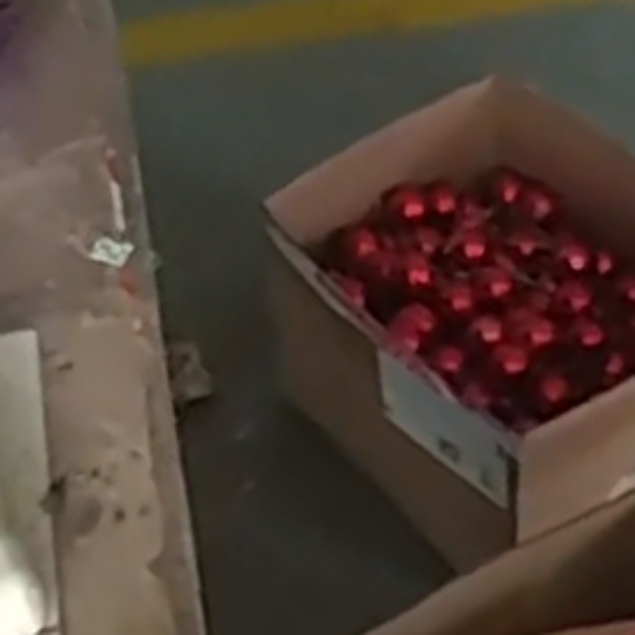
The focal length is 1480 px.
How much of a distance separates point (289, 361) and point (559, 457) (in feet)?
1.20

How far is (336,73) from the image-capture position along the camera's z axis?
174.8 cm

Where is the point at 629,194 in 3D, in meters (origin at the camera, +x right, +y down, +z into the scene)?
(0.258, -0.102, 1.248)

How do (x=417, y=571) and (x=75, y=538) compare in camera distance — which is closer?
(x=75, y=538)

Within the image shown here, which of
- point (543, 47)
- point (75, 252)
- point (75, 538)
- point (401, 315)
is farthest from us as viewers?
point (543, 47)

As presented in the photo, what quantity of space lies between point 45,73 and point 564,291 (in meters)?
0.73

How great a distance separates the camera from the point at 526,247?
50.30 inches

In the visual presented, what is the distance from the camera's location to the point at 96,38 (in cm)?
58.2

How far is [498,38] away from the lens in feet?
5.48

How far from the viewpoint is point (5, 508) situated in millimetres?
415

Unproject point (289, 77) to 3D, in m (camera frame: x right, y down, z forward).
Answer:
(-0.033, -0.283, 1.756)

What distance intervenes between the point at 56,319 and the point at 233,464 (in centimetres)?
83.3

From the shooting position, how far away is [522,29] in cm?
166.2

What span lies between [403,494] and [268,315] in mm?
211

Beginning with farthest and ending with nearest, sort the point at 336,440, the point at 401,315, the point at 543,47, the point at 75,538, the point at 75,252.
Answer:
the point at 543,47 > the point at 336,440 > the point at 401,315 > the point at 75,252 > the point at 75,538

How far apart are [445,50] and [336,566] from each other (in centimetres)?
69.6

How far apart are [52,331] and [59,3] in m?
0.17

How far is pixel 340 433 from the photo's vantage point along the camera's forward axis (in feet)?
4.30

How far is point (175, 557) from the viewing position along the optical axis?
0.42 metres

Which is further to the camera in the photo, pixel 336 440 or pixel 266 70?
pixel 266 70

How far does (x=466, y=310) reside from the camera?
3.956 feet

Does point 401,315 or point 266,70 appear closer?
point 401,315

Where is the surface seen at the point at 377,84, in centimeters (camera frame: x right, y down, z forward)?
(7.0, -27.2, 174.7)
